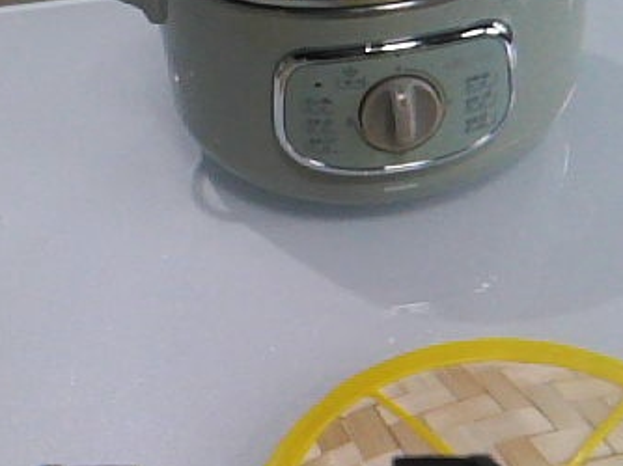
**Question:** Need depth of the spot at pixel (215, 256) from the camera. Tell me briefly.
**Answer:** Approximately 0.526 m.

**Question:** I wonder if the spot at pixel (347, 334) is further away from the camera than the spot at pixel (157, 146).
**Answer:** nope

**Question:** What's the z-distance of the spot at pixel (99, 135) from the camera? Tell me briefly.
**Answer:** The camera is 0.620 m from the spot at pixel (99, 135).

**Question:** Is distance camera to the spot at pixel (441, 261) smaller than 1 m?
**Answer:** yep

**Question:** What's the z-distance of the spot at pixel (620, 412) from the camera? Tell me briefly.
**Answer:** Maybe 0.399 m.

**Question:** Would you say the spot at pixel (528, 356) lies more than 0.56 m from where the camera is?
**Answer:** nope

